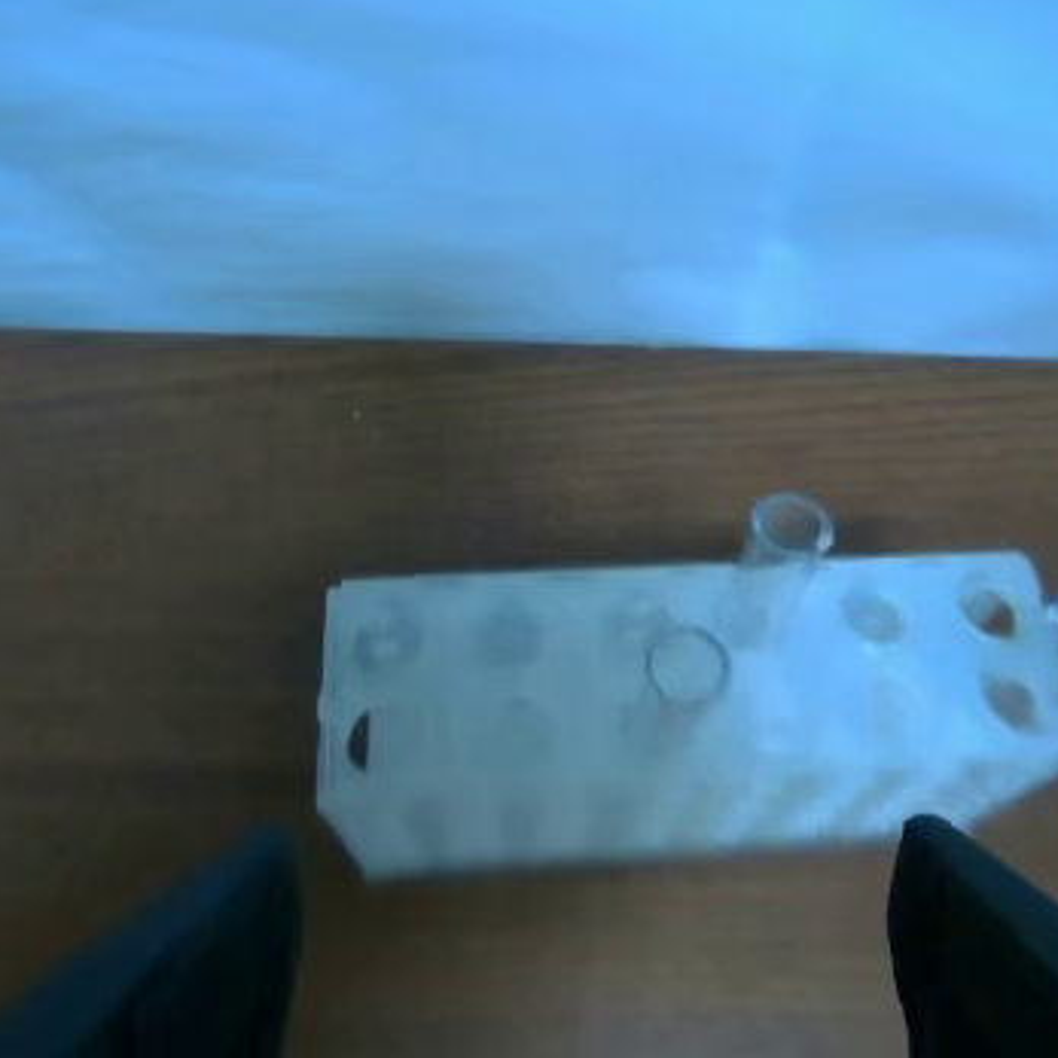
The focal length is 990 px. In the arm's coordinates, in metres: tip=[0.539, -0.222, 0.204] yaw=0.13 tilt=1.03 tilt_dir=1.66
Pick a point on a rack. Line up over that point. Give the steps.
Rack: at (699, 721)
Going straight down, the gripper lands at: (538, 1043)
Error right in the image ≈ 0.032 m
Error up in the image ≈ 0.062 m
Image right, in the arm's axes = (cos(yaw), sin(yaw)) = (cos(0.13), sin(0.13)) = (0.992, 0.130)
Image up, in the arm's axes = (-sin(yaw), cos(yaw)) = (-0.130, 0.992)
Move = error right × image right + error up × image up = 0.032 × (0.992, 0.130) + 0.062 × (-0.130, 0.992) = (0.024, 0.066) m
New position = tip + move = (0.539, -0.222) + (0.024, 0.066) = (0.563, -0.156) m
Length of the move = √(0.024² + 0.066²) = 0.070 m
Lined up before the move (within 0.02 m)? 0.070 ≥ 0.02, so no
